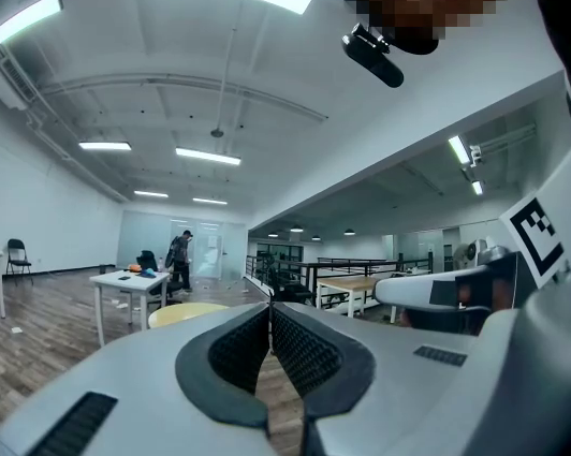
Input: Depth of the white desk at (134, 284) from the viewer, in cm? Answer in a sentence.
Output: The range from the camera to the white desk at (134, 284) is 108.7 cm.
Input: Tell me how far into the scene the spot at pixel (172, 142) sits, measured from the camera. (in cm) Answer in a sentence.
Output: Relative to the camera, the spot at pixel (172, 142) sits at a depth of 313.3 cm.
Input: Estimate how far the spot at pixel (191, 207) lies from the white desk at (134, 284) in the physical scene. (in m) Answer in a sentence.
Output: The real-world distance between the white desk at (134, 284) and the spot at pixel (191, 207) is approximately 5.276 m.
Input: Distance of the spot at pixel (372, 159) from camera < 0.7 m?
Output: no
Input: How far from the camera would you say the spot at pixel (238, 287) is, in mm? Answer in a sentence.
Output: The distance from the camera to the spot at pixel (238, 287) is 5070 mm.
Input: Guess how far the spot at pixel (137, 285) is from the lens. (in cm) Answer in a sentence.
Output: The spot at pixel (137, 285) has a depth from the camera of 108.5 cm.
